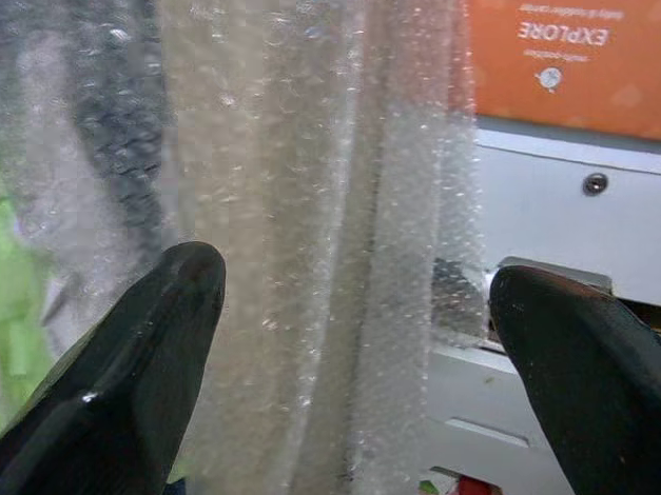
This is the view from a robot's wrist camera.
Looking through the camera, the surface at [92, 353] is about 6.1 cm away.
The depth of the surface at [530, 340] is 8.6 cm.
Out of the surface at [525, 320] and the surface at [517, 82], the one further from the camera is the surface at [517, 82].
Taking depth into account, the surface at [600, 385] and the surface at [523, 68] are 36.7 cm apart.
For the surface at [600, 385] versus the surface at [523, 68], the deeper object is the surface at [523, 68].
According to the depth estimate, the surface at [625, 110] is 36.4 cm from the camera.
